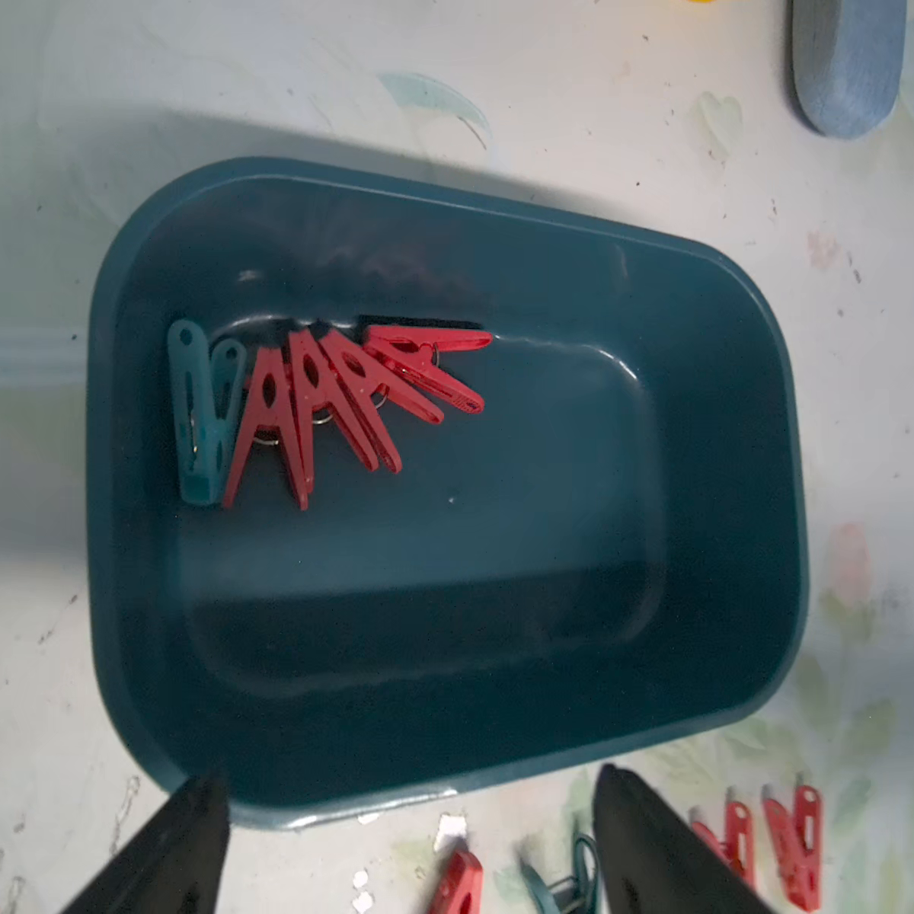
The TCP reaches the clothespins located at (327, 397) after a tool-frame translation of 32 mm left, 27 mm up and 125 mm forward.
I need to move sideways to line up with the storage box located at (788, 477), and the move is 152 mm right.
Moving straight along its axis, the tool tip reaches the level of the storage box located at (788, 477) after 122 mm.
